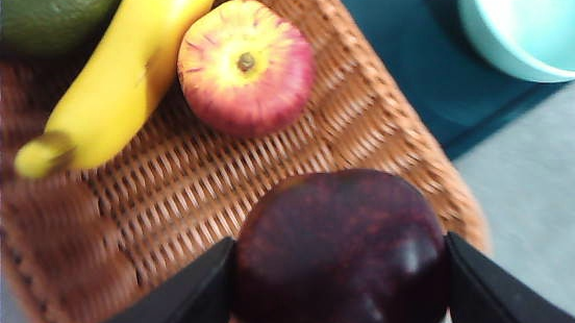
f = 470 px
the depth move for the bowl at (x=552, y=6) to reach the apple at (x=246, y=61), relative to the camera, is closer
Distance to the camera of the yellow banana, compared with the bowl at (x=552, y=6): closer.
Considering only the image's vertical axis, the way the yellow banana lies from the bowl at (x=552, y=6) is down.
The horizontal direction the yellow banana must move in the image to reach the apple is right.
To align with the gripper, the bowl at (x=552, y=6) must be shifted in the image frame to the left.
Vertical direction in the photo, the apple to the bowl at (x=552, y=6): up.
